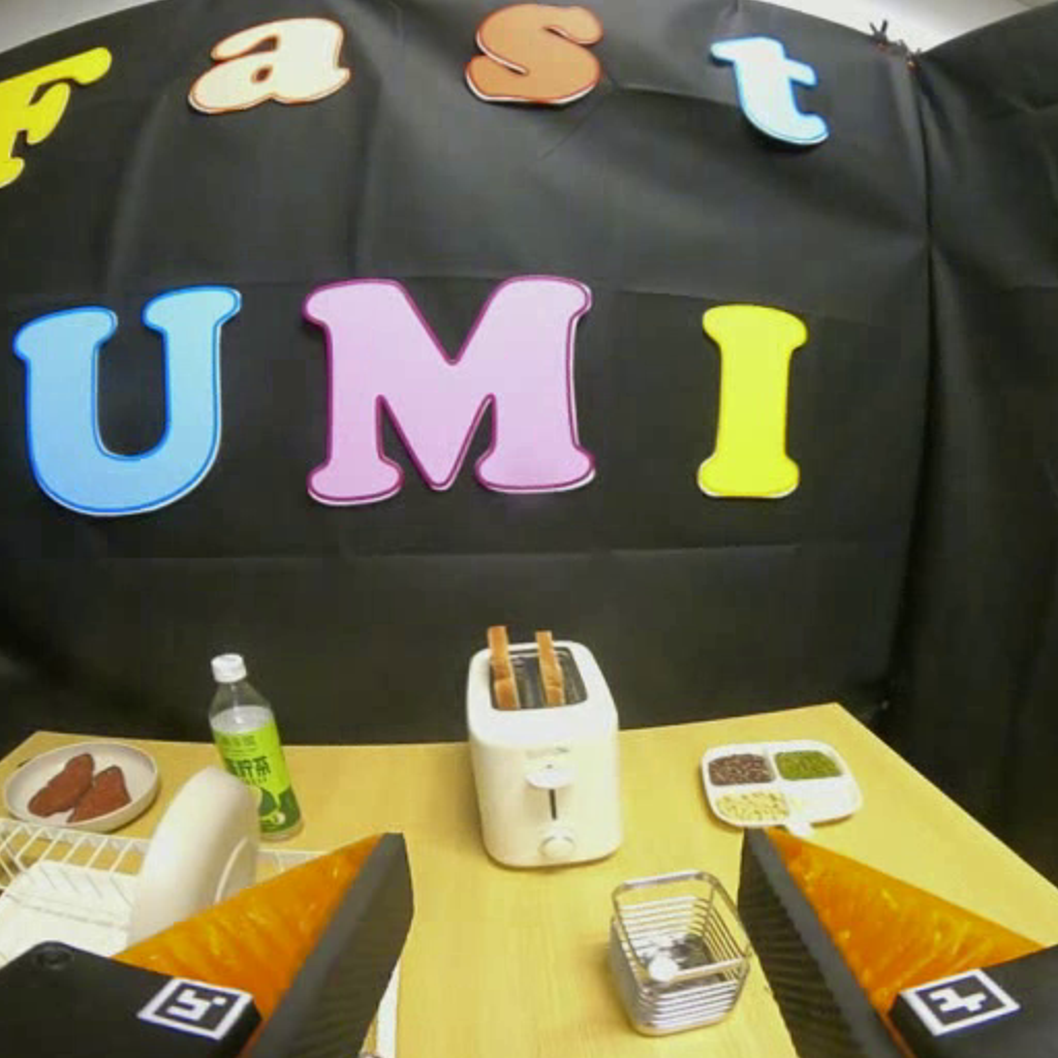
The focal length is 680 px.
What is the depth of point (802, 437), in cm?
89.4
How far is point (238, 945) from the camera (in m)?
0.087
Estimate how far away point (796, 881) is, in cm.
11.4
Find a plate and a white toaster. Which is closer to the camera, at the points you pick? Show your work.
Plate: pixel (116, 755), depth: about 62.8 cm
White toaster: pixel (546, 802), depth: about 49.9 cm
Depths: 49.9 < 62.8
Closer to the camera: white toaster
